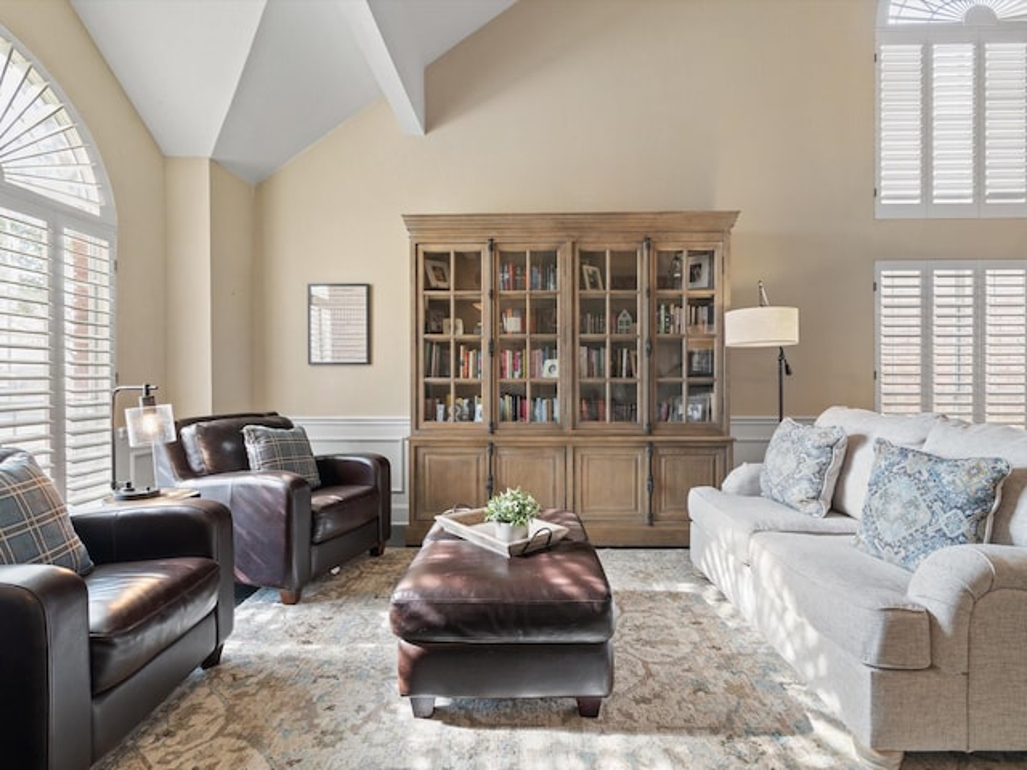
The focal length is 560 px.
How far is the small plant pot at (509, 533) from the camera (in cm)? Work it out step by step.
Endpoints: (494, 531), (528, 534)
Actual size ~ 12.7 cm
Size in pixels = sqrt((528 - 494)**2 + (534 - 531)**2) = 34 px
Distance = focal length * actual size / size in pixels = 560 * 12.7 / 34 = 209.2 cm
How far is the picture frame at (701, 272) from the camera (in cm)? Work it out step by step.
Endpoints: (700, 252), (700, 289)
Actual size ~ 23.9 cm
Size in pixels = 289 - 252 = 37 px
Distance = focal length * actual size / size in pixels = 560 * 23.9 / 37 = 361.7 cm
